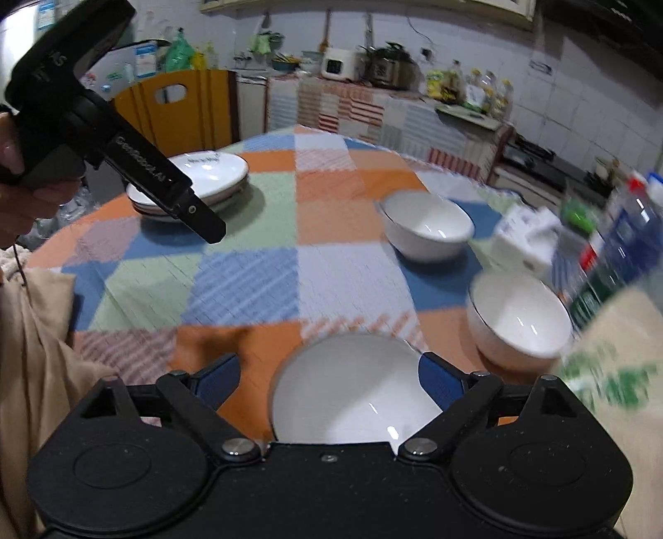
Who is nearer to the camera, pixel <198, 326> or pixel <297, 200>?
pixel <198, 326>

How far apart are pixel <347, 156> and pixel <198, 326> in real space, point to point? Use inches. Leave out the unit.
19.7

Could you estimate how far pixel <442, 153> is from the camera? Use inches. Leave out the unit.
48.5

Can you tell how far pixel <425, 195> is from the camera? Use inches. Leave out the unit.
15.6

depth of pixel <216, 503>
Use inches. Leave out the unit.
1.6

